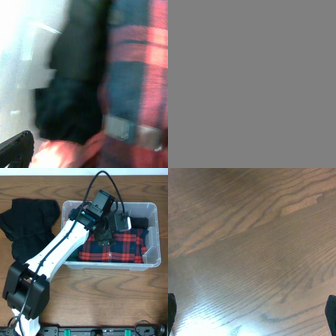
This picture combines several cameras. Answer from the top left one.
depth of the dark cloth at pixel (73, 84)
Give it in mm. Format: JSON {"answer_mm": 204}
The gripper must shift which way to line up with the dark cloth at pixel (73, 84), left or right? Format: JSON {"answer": "left"}
